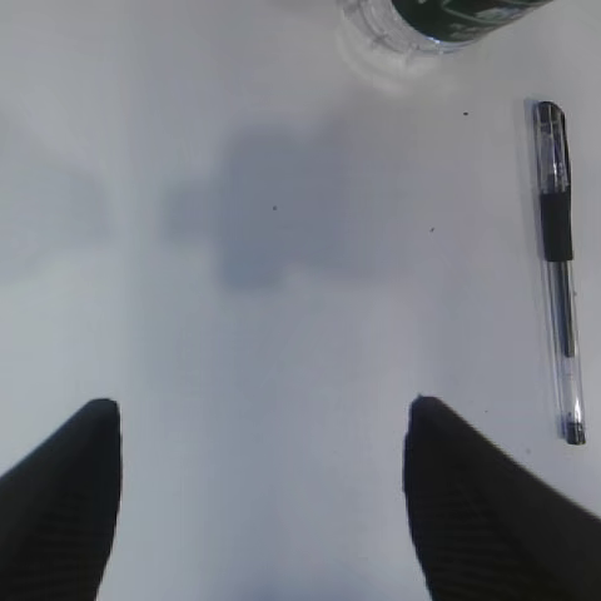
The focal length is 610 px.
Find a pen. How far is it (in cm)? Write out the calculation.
Location: (549, 118)
Edge pixels: (549, 102), (573, 443)
Size in the image = sqrt((573 - 549)^2 + (443 - 102)^2) = 342 px
Physical size ≈ 15.2 cm
Depth = focal length * physical size / size in the image = 610 * 15.2 / 342 = 27.1 cm
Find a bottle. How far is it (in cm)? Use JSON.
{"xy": [405, 25], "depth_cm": 23.0}
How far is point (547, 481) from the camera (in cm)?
28.3
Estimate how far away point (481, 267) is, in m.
0.270
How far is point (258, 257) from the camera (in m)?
0.250
